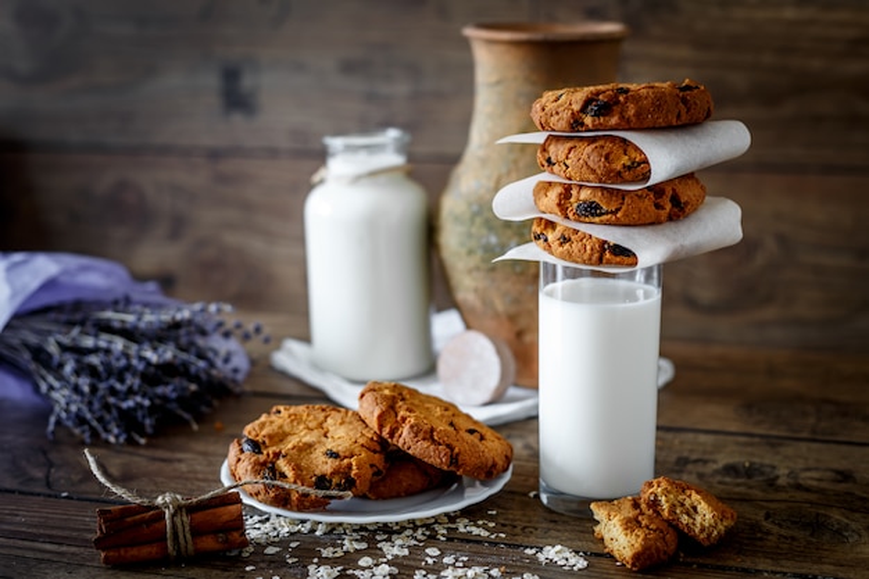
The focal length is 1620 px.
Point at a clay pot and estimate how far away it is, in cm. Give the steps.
Position in the image: (503, 164)
Opposite edges: (478, 328), (539, 25)
Size in pixels = sqrt((539 - 478)**2 + (328 - 25)**2) = 309 px
Real size ~ 20.4 cm
Distance from the camera = focal length * real size / size in pixels = 1620 * 20.4 / 309 = 107.0 cm
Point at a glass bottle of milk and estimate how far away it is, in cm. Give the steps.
Position in the image: (368, 261)
Opposite edges: (363, 133), (374, 378)
Size in pixels = sqrt((374 - 363)**2 + (378 - 133)**2) = 245 px
Real size ~ 16.8 cm
Distance from the camera = focal length * real size / size in pixels = 1620 * 16.8 / 245 = 111.1 cm
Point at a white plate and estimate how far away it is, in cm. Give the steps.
Position in the image: (387, 506)
Opposite edges: (224, 483), (507, 481)
Size in pixels = sqrt((507 - 224)**2 + (483 - 481)**2) = 283 px
Real size ~ 15.7 cm
Distance from the camera = focal length * real size / size in pixels = 1620 * 15.7 / 283 = 89.9 cm
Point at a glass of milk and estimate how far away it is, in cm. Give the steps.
Position in the image: (597, 382)
Opposite edges: (586, 515), (603, 274)
Size in pixels = sqrt((603 - 586)**2 + (515 - 274)**2) = 242 px
Real size ~ 13.4 cm
Distance from the camera = focal length * real size / size in pixels = 1620 * 13.4 / 242 = 89.7 cm
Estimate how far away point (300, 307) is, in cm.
138.8
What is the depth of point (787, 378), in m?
1.140
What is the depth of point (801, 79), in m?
1.192
